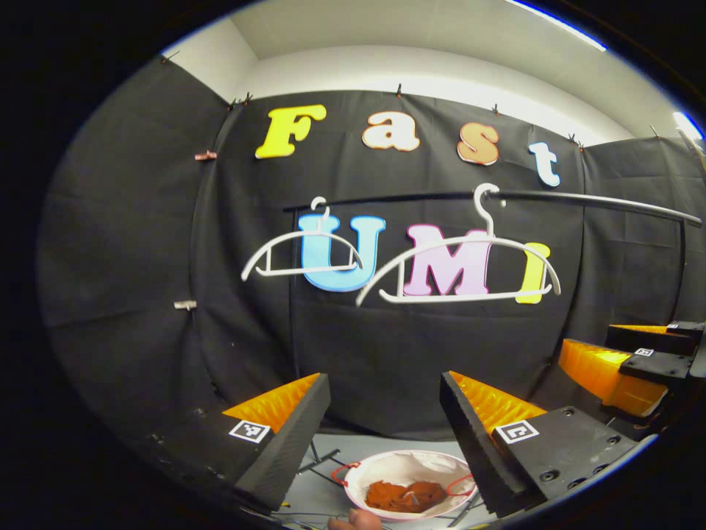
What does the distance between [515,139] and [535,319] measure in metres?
1.02

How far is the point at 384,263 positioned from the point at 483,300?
0.43m

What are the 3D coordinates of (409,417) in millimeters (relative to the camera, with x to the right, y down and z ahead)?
(244, 845, 891)

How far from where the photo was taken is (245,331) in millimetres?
896

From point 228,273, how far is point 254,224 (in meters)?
0.25

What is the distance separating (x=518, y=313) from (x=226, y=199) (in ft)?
4.47

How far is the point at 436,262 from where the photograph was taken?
0.84 meters

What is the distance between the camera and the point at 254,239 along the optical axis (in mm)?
882

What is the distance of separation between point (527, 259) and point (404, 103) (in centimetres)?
100.4

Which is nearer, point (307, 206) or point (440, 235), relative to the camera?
point (307, 206)

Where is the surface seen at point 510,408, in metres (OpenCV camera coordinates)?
(0.075, 0.081, 0.075)

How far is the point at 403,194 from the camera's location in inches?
15.87

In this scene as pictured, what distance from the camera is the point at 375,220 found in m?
0.86

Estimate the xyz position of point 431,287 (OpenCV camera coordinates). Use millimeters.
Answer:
(293, 96, 843)

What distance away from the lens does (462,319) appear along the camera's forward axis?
0.82 m

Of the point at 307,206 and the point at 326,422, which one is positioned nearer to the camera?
the point at 307,206

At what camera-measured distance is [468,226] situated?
83.0cm

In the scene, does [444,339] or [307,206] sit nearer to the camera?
[307,206]

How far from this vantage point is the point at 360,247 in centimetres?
86.8

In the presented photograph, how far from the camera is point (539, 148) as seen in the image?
30.57 inches

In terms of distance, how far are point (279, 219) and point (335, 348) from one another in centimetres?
61.1
